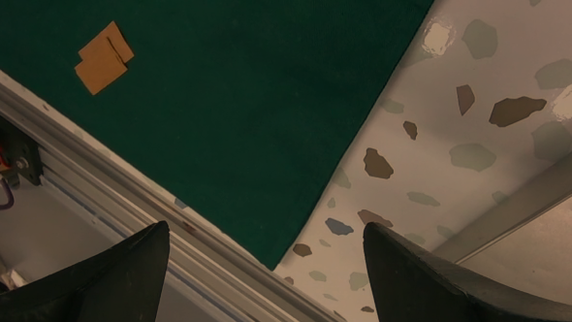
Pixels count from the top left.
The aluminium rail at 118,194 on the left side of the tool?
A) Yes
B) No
A
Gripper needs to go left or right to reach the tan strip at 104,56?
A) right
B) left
B
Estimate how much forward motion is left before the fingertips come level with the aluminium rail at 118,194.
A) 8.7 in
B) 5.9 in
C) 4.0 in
B
